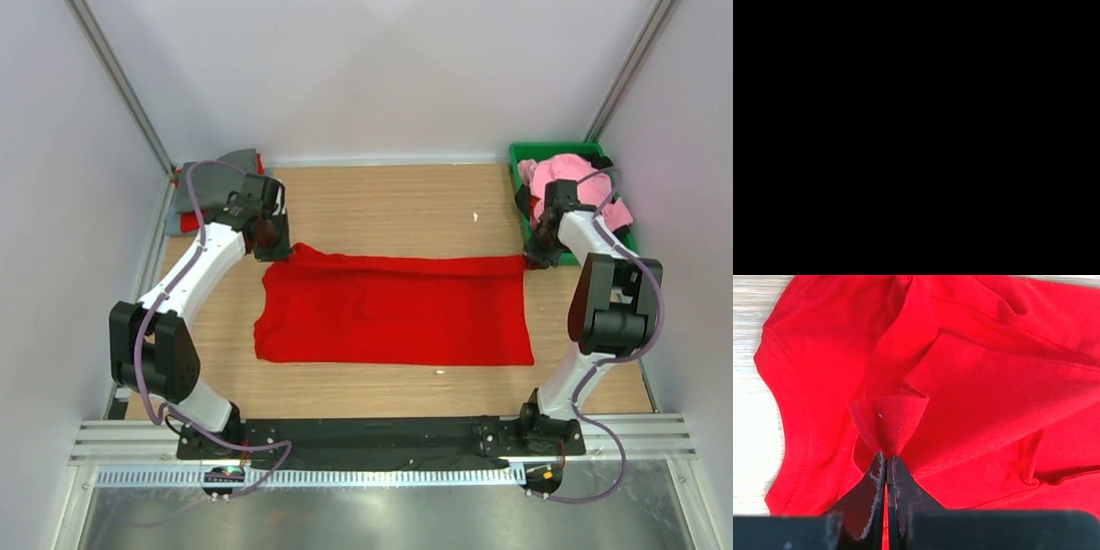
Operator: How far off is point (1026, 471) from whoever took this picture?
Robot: 31.8 cm
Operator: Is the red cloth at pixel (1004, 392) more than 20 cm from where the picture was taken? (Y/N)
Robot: Y
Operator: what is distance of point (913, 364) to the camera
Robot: 26.6 cm
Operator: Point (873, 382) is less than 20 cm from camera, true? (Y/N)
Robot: N
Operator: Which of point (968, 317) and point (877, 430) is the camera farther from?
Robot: point (968, 317)
